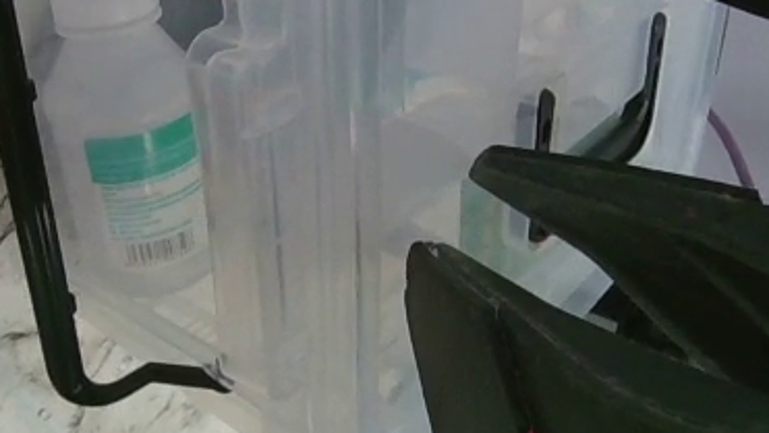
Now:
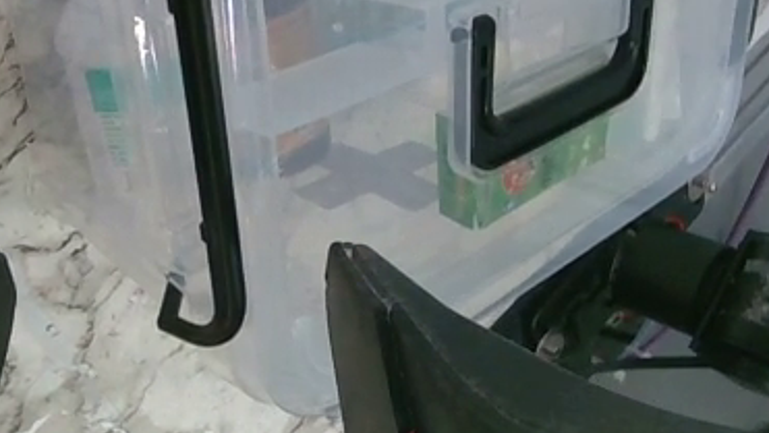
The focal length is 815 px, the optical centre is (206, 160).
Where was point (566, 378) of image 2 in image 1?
on the gripper
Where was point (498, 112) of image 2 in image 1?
hidden
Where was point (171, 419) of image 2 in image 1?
out of view
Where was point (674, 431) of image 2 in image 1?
on the gripper
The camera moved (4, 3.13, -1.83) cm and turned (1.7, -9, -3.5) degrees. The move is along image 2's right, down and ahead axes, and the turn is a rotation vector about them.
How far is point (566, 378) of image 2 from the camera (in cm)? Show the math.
In image 1: it moves with the camera, so can't triangulate
Estimated depth ≈ 8.6 cm
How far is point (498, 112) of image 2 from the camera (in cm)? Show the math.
In image 1: hidden, so can't triangulate
Estimated depth ≈ 20.5 cm
